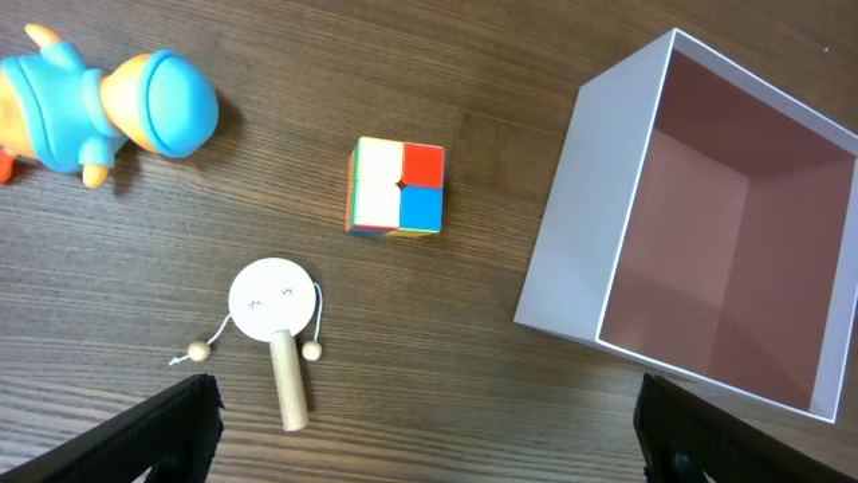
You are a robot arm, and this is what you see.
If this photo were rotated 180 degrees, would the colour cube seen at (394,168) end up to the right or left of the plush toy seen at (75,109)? left
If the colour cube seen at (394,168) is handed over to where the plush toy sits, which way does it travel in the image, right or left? left
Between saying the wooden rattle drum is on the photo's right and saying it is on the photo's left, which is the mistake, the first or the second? the first
